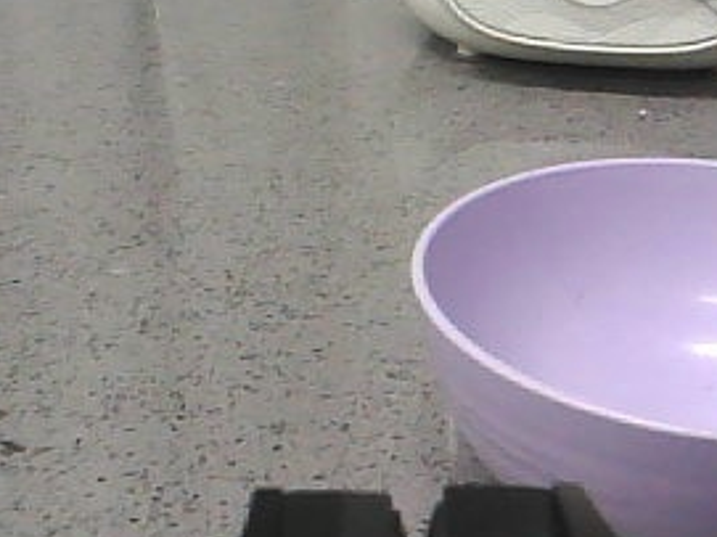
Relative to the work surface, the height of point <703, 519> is 0.03 metres.
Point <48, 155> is 0.00 metres above the work surface.
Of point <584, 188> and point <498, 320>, point <498, 320> is lower.
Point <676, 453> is 0.05 metres above the work surface.
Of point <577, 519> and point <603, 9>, point <603, 9> is lower.
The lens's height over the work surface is 0.19 metres.
